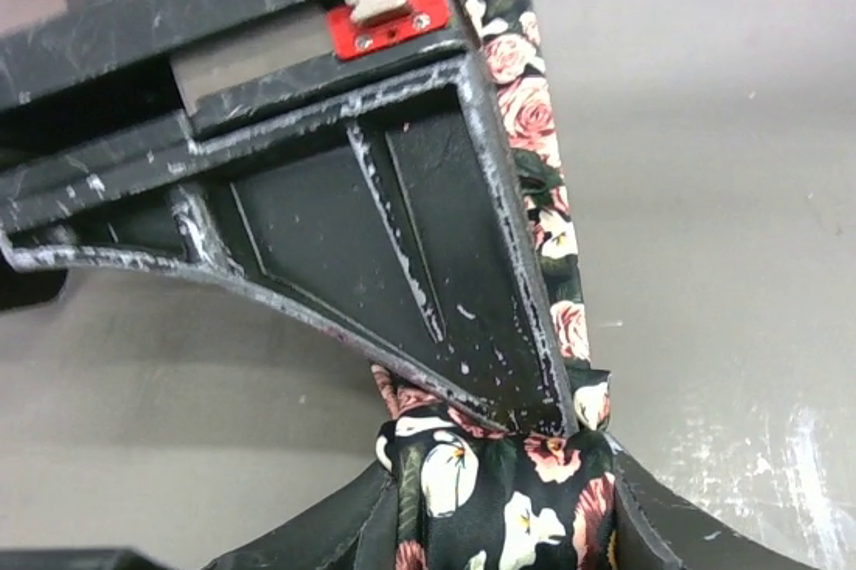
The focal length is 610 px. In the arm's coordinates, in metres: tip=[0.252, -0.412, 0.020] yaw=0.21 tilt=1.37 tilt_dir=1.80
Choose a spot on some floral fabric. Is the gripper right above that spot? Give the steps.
Floral fabric: at (505, 567)
Spot straight below the gripper: (509, 448)
Gap right in the image ≈ 0.002 m
Gap up in the image ≈ -0.033 m
Image right, in the arm's axes = (cos(yaw), sin(yaw)) = (cos(0.21), sin(0.21)) = (0.978, 0.208)
Image up, in the arm's axes = (-sin(yaw), cos(yaw)) = (-0.208, 0.978)
Move = gap right × image right + gap up × image up = 0.002 × (0.978, 0.208) + (-0.033) × (-0.208, 0.978) = (0.009, -0.032) m
Target = tip + move = (0.252, -0.412) + (0.009, -0.032) = (0.261, -0.444) m
Length of the move = √(0.009² + (-0.032)²) = 0.033 m
Lined up (within 0.02 m)? 0.033 ≥ 0.02, so no
